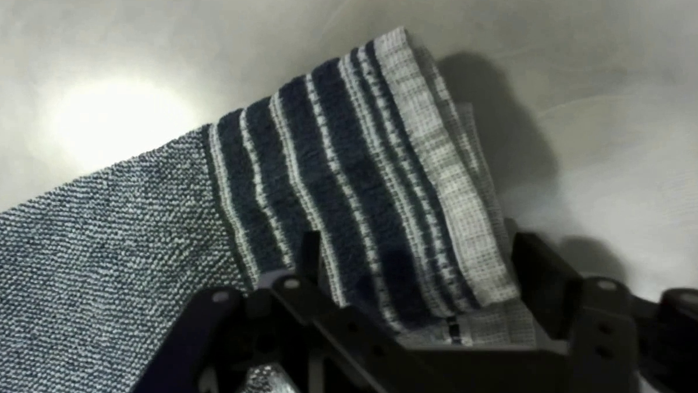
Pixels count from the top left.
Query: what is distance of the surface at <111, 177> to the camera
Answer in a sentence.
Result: Relative to the camera, the surface at <111, 177> sits at a depth of 9 in.
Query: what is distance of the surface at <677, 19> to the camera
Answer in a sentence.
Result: Relative to the camera, the surface at <677, 19> sits at a depth of 7 in.
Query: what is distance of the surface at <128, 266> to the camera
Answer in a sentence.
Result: Relative to the camera, the surface at <128, 266> sits at a depth of 9 in.
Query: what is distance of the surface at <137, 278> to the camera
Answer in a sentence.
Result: Relative to the camera, the surface at <137, 278> sits at a depth of 8 in.
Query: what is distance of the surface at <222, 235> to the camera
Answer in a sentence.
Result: Relative to the camera, the surface at <222, 235> sits at a depth of 8 in.
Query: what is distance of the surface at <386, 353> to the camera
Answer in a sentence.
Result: Relative to the camera, the surface at <386, 353> sits at a depth of 3 in.
